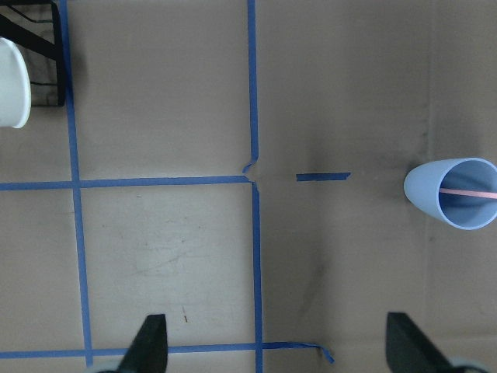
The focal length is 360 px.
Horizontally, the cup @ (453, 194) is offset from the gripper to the right.
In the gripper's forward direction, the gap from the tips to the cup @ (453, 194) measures 31.1 centimetres.
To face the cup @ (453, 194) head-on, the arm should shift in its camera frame up.
